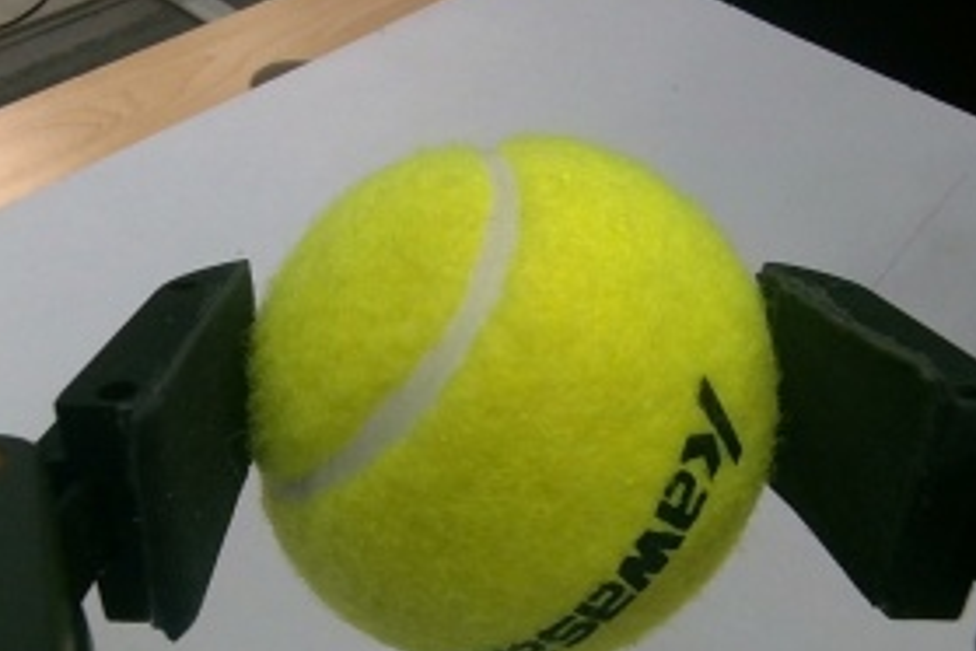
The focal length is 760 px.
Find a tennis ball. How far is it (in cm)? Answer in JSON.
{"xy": [512, 372], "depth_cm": 7.7}
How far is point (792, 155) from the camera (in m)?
0.403
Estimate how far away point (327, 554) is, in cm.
9.1
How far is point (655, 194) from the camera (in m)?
0.090
